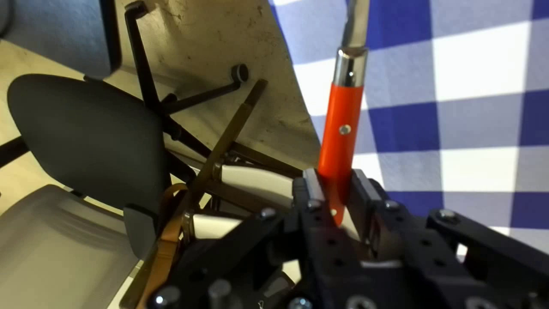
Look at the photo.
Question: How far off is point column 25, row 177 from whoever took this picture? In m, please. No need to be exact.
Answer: Around 2.23 meters.

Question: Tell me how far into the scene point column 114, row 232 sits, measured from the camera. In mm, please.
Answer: It's roughly 1056 millimeters from the lens.

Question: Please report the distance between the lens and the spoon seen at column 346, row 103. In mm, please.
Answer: Estimated at 138 millimeters.

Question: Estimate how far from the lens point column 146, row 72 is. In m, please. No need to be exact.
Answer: 1.19 meters from the camera.

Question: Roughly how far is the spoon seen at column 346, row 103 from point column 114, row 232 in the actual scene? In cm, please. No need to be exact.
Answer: The distance is about 112 centimeters.

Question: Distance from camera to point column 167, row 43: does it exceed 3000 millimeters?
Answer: No.

